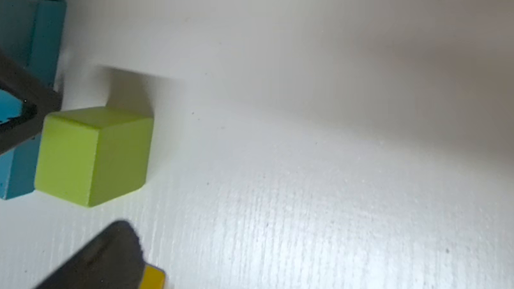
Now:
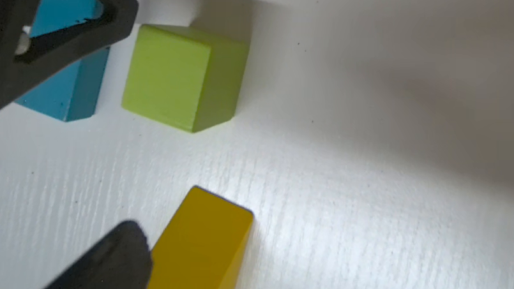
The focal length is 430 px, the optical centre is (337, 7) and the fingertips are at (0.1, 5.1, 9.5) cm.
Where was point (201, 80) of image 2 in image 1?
[93, 161]
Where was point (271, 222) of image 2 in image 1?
[185, 276]
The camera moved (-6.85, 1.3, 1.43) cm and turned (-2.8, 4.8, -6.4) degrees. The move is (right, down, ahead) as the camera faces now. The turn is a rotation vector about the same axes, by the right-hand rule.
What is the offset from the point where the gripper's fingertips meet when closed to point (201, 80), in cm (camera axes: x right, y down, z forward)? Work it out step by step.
Same point in image 1: (93, 161)
Lens distortion: small
Corrected for the turn = (93, 161) rotated by (2.8, -4.8, 6.4) degrees = (32, 114)
Disparity in x = 32 - 201 = -169 px
Pixels from centre = 32 - 337 = -305 px
Depth = (focal length · move right - pixels from centre · move ahead) / disparity = (430 · (-6.85) - (-305) · 1.43) / (-169) = (-2945.5 - (-436.15)) / (-169) = -2509.35 / (-169) = 14.8 cm
Right of the camera = (x - centre x) · depth / focal length = (201 - 337) · 14.8 / 430 = -4.7 cm
Down from the camera = (y - centre y) · depth / focal length = (80 - 7) · 14.8 / 430 = 2.5 cm
From the fingertips = (right, down, depth) - fingertips = (-4.7, 2.5, 14.8) - (0.1, 5.1, 9.5) = (-4.8, -2.6, 5.3) cm
Is that point where the fingertips would close? no
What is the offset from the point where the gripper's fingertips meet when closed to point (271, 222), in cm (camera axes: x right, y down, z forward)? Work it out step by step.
Same point in image 1: (185, 276)
Lens distortion: small
Corrected for the turn = (185, 276) rotated by (2.8, -4.8, 6.4) degrees = (120, 236)
Disparity in x = 120 - 271 = -151 px
Pixels from centre = 120 - 337 = -217 px
Depth = (focal length · move right - pixels from centre · move ahead) / disparity = (430 · (-6.85) - (-217) · 1.43) / (-151) = (-2945.5 - (-310.31)) / (-151) = -2635.19 / (-151) = 17.5 cm
Right of the camera ≈ -2.7 cm
Down from the camera ≈ 8.2 cm
From the fingertips = (right, down, depth) - fingertips = (-2.7, 8.2, 17.5) - (0.1, 5.1, 9.5) = (-2.8, 3.1, 8.0) cm
Is that point where the fingertips would close? no
